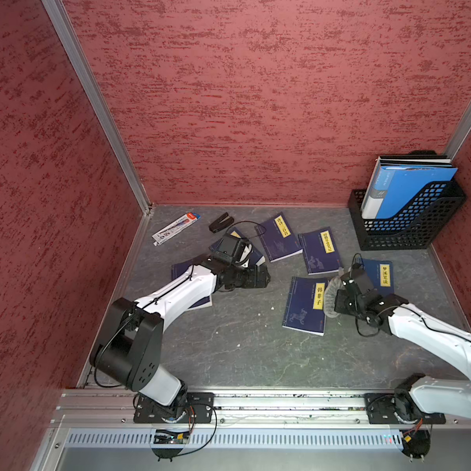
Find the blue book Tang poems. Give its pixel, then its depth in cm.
(280, 243), 109.9 cm
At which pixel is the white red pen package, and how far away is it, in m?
(186, 219), 1.167 m
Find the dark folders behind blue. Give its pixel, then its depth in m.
(386, 159), 0.954 m
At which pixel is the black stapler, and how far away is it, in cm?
(226, 219), 115.9 cm
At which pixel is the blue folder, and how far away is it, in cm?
(389, 188), 95.8 cm
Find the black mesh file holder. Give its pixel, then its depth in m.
(402, 224), 1.099 m
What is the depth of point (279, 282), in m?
1.00
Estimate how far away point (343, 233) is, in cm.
114.9
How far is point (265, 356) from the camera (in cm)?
84.5
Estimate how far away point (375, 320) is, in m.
0.62
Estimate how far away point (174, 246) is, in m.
1.10
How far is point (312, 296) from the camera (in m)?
0.95
